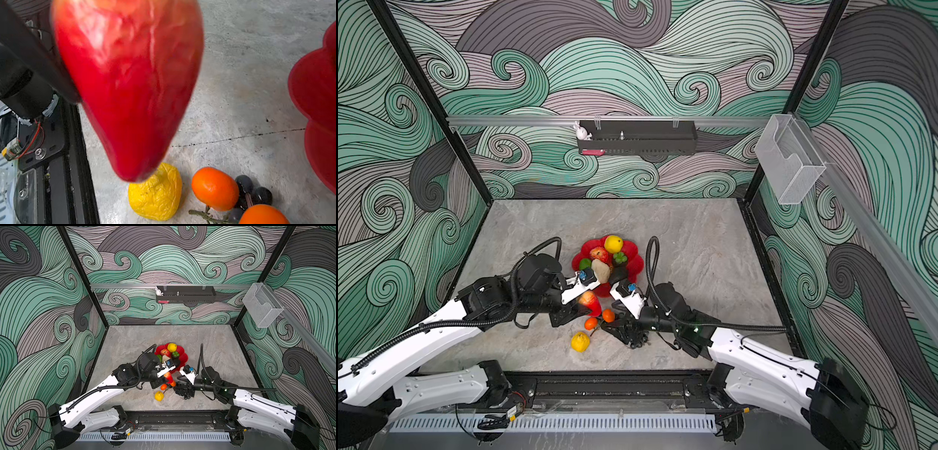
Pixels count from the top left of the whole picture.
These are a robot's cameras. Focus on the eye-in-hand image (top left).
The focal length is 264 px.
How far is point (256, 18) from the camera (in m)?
0.409
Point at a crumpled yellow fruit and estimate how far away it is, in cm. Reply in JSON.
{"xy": [155, 193], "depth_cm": 24.4}
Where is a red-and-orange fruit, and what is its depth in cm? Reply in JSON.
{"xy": [126, 60], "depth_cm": 7.2}
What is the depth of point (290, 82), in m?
0.264
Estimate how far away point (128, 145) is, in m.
0.082
